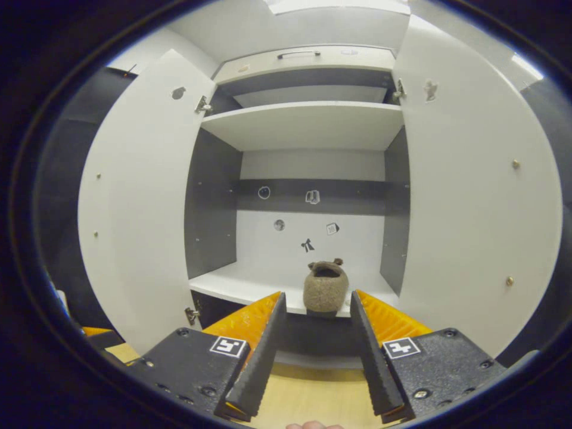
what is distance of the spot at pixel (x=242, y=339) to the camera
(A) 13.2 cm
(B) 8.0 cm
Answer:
B
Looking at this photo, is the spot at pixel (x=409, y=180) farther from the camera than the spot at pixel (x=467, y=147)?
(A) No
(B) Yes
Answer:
B
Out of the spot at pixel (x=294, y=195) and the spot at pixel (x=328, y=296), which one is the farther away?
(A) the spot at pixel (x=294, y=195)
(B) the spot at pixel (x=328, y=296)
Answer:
A
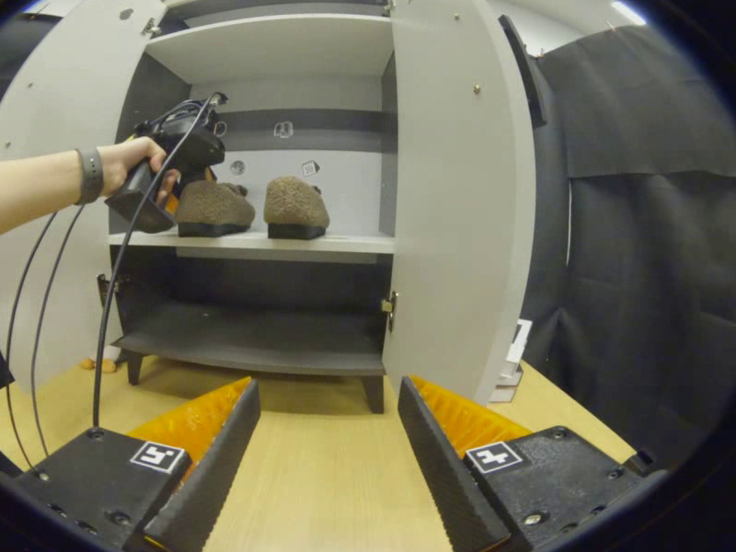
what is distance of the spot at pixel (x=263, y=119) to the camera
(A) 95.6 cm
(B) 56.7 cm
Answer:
B
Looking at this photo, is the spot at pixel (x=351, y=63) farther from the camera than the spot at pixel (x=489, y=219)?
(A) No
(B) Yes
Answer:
B
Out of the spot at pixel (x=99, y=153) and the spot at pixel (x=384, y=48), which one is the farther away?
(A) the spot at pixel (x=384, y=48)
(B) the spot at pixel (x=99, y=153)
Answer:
A
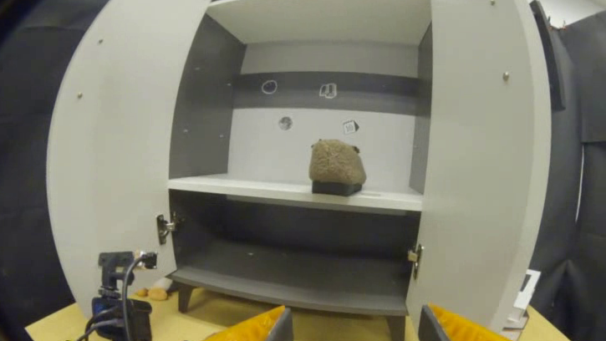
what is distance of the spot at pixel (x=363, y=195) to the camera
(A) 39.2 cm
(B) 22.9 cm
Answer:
A
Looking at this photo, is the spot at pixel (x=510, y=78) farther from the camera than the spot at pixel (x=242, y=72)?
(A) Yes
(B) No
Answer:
B
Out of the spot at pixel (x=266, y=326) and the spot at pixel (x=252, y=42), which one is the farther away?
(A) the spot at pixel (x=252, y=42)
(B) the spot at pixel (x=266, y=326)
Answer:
A
